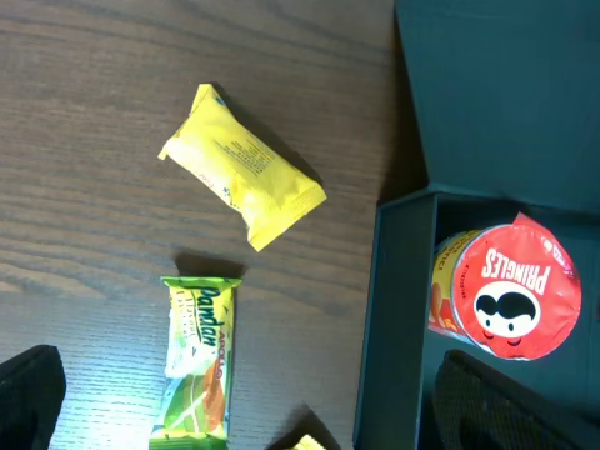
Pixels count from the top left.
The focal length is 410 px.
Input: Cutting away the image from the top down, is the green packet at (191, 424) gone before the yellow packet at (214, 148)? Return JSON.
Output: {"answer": "no"}
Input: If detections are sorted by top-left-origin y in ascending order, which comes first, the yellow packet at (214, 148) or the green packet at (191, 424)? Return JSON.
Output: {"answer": "the yellow packet"}
